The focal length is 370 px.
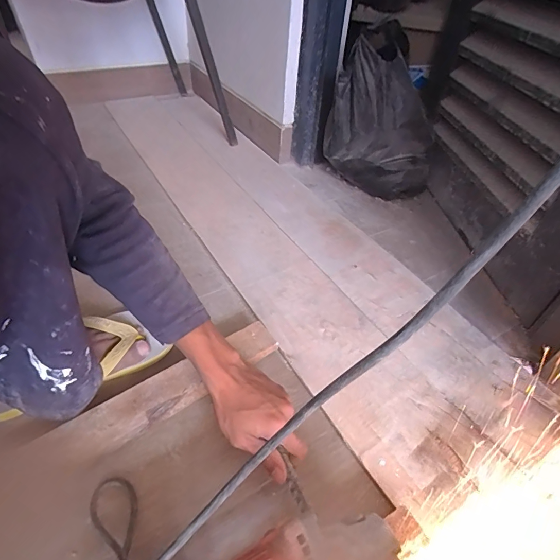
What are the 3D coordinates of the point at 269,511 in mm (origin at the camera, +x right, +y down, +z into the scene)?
(-11, 246, 389)

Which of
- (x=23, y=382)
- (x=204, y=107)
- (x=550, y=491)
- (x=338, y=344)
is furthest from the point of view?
(x=204, y=107)

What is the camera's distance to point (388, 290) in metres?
0.627

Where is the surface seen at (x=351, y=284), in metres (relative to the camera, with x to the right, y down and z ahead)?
(0.123, 0.008, 0.635)

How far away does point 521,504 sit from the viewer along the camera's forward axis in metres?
0.380

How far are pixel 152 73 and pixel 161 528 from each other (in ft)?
4.482

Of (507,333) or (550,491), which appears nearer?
(550,491)

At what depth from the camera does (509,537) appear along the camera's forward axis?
0.363 m

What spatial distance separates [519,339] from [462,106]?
54.0 cm

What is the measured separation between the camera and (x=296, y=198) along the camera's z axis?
831 mm

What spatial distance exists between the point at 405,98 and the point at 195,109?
2.431ft

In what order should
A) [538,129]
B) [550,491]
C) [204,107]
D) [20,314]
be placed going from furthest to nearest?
[204,107] → [538,129] → [550,491] → [20,314]

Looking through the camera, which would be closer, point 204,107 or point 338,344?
point 338,344

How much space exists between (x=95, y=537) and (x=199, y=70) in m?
1.299

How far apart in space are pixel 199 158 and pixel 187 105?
0.410m

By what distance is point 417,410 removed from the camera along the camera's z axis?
1.539ft

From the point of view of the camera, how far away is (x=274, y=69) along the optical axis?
0.838 meters

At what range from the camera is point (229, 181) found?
875mm

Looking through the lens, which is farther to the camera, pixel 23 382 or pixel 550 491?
pixel 550 491

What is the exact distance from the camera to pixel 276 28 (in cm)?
77.3

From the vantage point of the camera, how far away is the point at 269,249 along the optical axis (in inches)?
27.32

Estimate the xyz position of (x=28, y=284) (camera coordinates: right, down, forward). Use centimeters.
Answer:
(-16.7, 0.3, 24.3)

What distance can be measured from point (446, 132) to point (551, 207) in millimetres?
375
